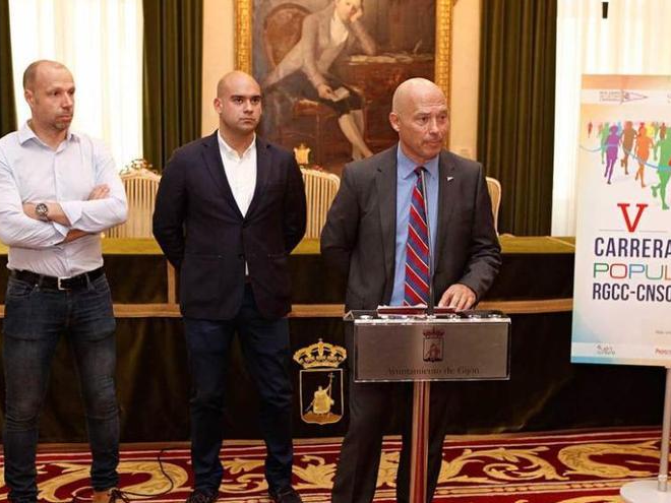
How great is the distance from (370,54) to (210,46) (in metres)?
1.27

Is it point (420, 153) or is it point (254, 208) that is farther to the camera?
point (254, 208)

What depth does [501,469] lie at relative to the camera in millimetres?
3645

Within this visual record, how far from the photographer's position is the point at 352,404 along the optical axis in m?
2.79

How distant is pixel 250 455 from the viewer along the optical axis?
3.83 meters

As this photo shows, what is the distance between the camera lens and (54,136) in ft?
9.58

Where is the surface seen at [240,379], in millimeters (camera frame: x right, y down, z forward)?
(-436, 589, 3887)

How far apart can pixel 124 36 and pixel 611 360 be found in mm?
4793

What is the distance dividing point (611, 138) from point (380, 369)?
176cm

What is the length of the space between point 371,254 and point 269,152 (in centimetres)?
68

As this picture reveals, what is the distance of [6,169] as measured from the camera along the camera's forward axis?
282cm

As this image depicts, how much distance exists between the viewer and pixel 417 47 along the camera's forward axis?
6.78 m

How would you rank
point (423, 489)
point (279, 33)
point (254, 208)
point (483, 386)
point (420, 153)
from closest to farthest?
1. point (423, 489)
2. point (420, 153)
3. point (254, 208)
4. point (483, 386)
5. point (279, 33)

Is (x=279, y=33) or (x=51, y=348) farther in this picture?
(x=279, y=33)

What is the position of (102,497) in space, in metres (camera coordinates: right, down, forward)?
(-0.86, 0.91, 3.16)

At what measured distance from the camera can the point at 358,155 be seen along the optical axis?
270 inches

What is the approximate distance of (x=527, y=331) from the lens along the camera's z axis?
4.00m

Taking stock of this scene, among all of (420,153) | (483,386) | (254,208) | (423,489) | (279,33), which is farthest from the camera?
(279,33)

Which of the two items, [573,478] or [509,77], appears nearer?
[573,478]

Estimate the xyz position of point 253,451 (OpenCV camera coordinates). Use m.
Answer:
(-0.37, 0.92, 3.88)

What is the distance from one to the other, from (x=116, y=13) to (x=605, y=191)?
4624 millimetres

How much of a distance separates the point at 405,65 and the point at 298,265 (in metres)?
3.41

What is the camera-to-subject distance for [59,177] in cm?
291
